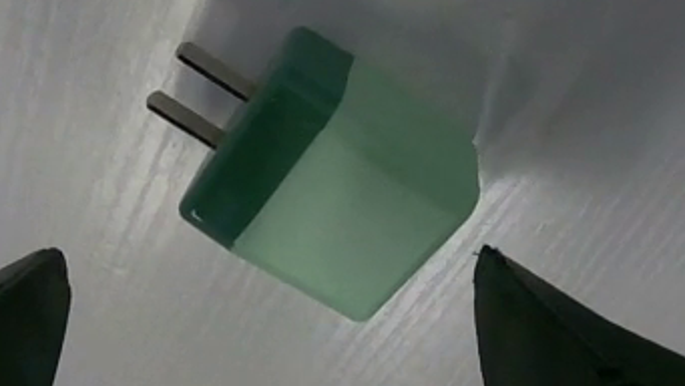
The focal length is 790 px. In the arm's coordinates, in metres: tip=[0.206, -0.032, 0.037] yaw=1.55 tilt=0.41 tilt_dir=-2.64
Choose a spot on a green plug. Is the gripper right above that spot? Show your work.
Green plug: pixel (334, 179)
Where the gripper would land: (271, 262)
Offset right in the image ≈ 0.012 m
Offset up in the image ≈ 0.020 m
Image right, in the arm's axes = (cos(yaw), sin(yaw)) = (cos(1.55), sin(1.55)) = (0.021, 1.000)
Image up, in the arm's axes = (-sin(yaw), cos(yaw)) = (-1.000, 0.021)
Move = offset right × image right + offset up × image up = 0.012 × (0.021, 1.000) + 0.020 × (-1.000, 0.021) = (-0.020, 0.012) m
New position = tip + move = (0.206, -0.032) + (-0.020, 0.012) = (0.186, -0.020) m
Length of the move = √((-0.020)² + 0.012²) = 0.023 m
Lined up (within 0.02 m)? 0.023 ≥ 0.02, so no
